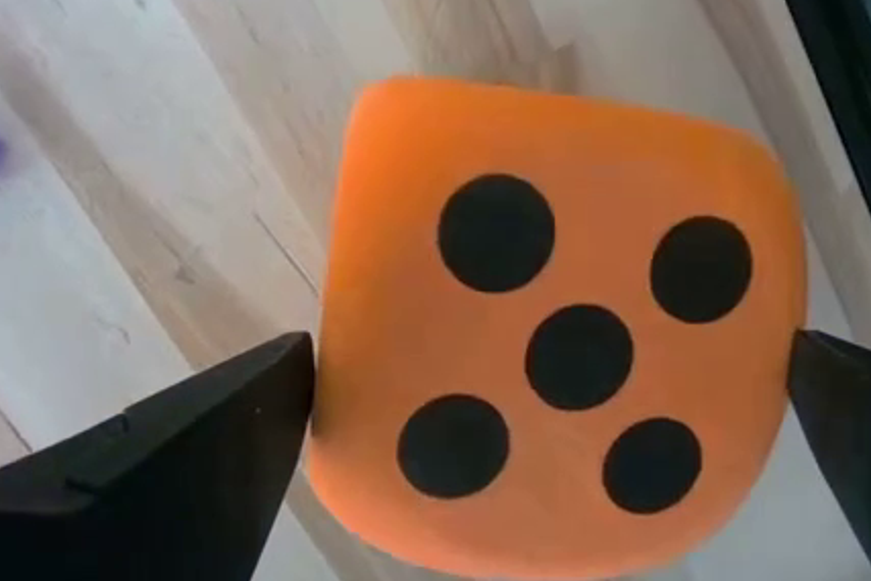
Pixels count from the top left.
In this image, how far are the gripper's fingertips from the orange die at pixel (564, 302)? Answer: 1.5 cm.
